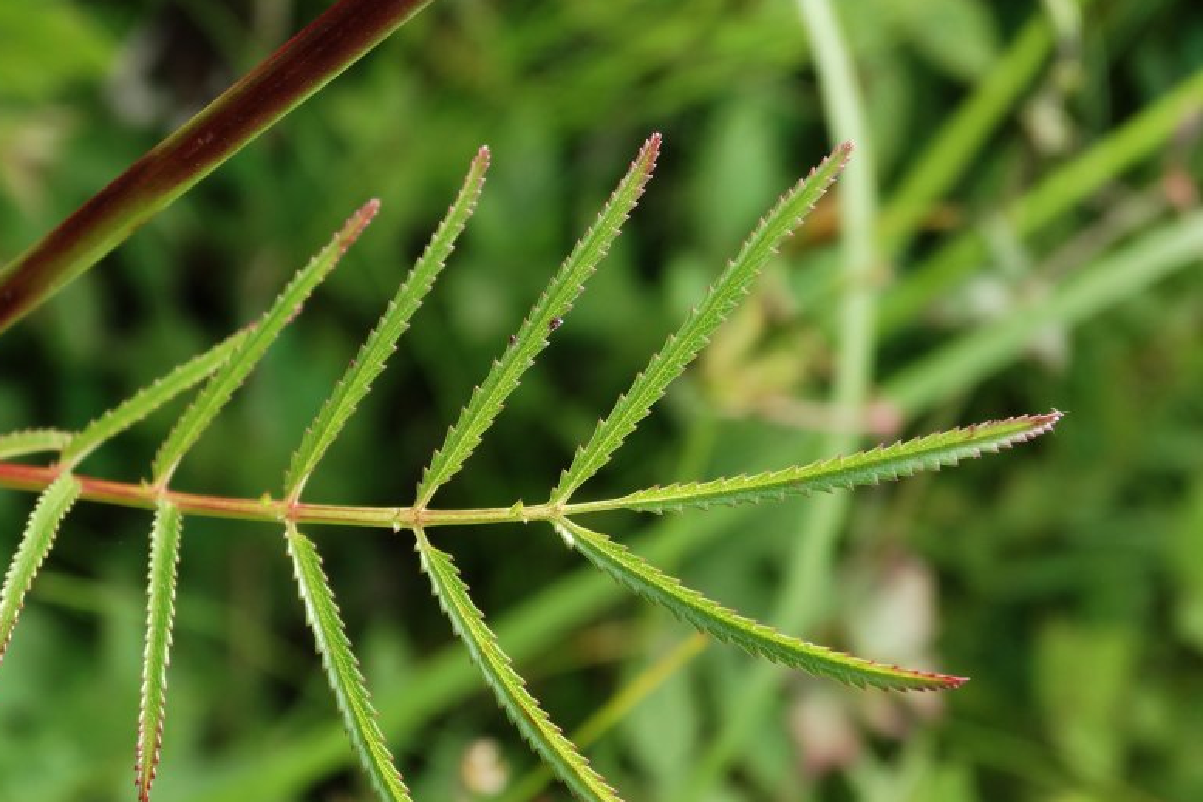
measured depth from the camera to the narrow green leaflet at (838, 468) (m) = 0.20
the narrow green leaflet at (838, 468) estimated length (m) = 0.04
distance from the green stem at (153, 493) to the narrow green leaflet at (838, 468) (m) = 0.07
